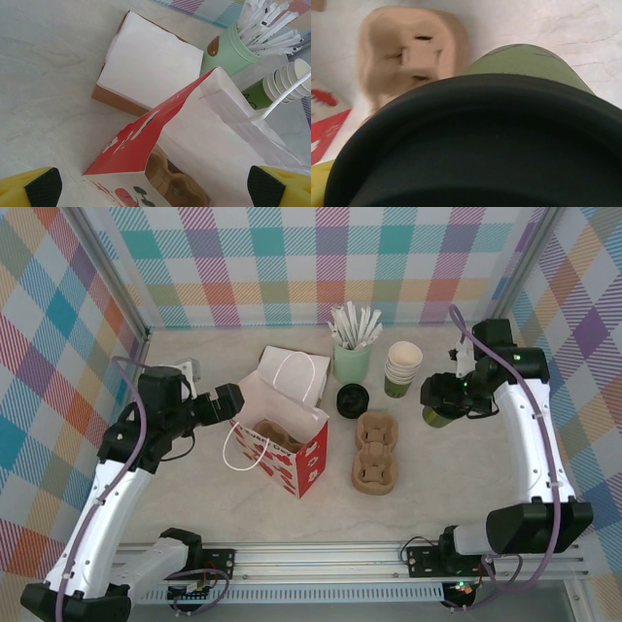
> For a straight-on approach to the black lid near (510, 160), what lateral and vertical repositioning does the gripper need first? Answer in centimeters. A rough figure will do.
Right by 0cm and up by 3cm
